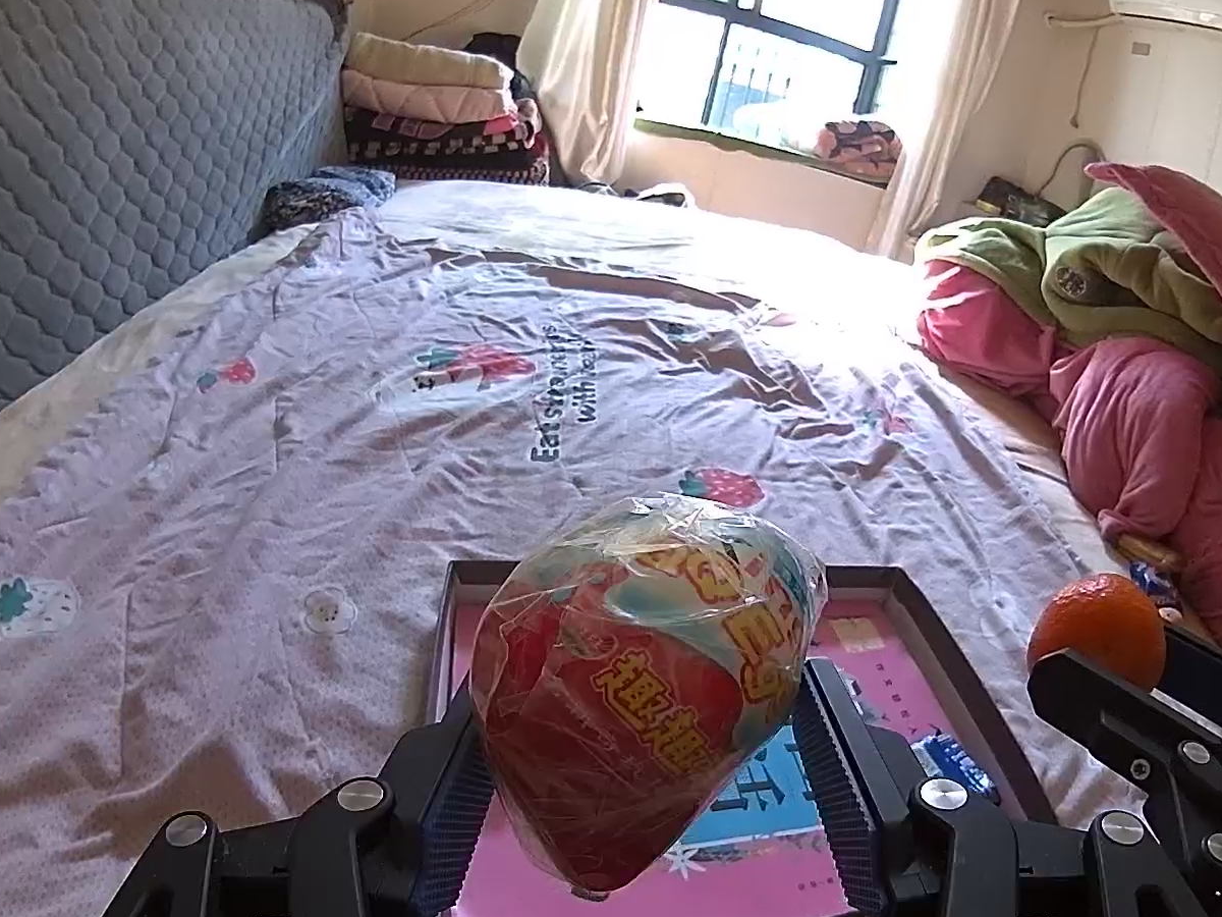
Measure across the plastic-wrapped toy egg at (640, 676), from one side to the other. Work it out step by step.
Actual span ≈ 4.8 cm
Opposite edges: (518, 564), (740, 768)
Span in pixels = √((740 − 518)² + (768 − 564)²) = 301 px
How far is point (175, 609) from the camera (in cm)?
28.4
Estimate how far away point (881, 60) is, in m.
2.773
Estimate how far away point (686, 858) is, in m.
0.254
